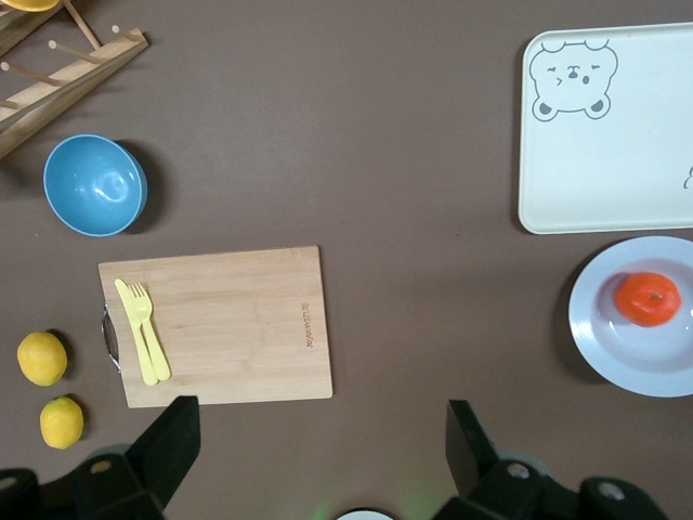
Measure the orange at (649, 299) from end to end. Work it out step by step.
Physical size: about 7.8 cm
Endpoints: (625, 280), (672, 317)
Apparent size = sqrt((672 - 625)^2 + (317 - 280)^2) = 60 px
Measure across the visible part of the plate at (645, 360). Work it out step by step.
Physical size: about 22.5 cm
Endpoints: (630, 239), (630, 390)
Apparent size = 390 - 239 = 151 px
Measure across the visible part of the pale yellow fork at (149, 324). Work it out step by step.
Physical size: about 15.6 cm
Endpoints: (136, 283), (166, 379)
Apparent size = sqrt((166 - 136)^2 + (379 - 283)^2) = 101 px
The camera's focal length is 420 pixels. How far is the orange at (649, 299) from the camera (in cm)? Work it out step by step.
Depth = focal length * physical size / apparent size = 420 * 7.8 / 60 = 54.6 cm
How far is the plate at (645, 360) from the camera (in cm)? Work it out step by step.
Depth = focal length * physical size / apparent size = 420 * 22.5 / 151 = 62.6 cm
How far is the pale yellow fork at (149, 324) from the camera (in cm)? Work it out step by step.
Depth = focal length * physical size / apparent size = 420 * 15.6 / 101 = 64.9 cm
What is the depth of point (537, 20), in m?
0.55
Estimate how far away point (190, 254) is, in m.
0.63
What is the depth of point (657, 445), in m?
0.67
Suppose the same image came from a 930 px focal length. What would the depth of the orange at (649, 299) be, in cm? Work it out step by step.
Depth = focal length * physical size / apparent size = 930 * 7.8 / 60 = 120.9 cm
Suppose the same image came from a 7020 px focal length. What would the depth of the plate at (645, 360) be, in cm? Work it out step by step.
Depth = focal length * physical size / apparent size = 7020 * 22.5 / 151 = 1046.0 cm
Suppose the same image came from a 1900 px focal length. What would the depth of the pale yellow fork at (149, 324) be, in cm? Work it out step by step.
Depth = focal length * physical size / apparent size = 1900 * 15.6 / 101 = 293.5 cm
